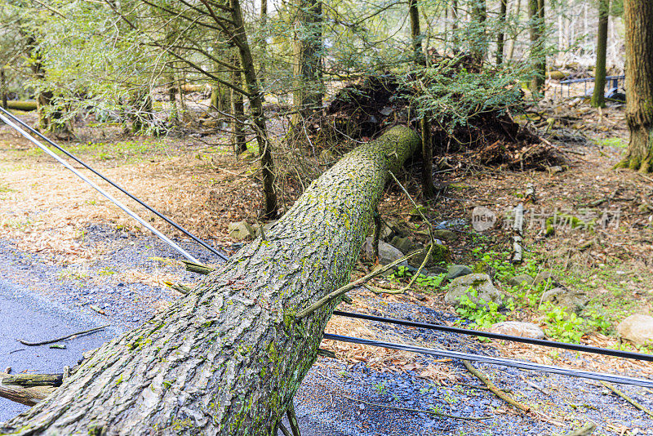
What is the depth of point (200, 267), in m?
2.225
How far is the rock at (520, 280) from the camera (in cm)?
517.6
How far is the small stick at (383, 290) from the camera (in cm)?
210.0
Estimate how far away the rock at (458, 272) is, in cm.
526.6
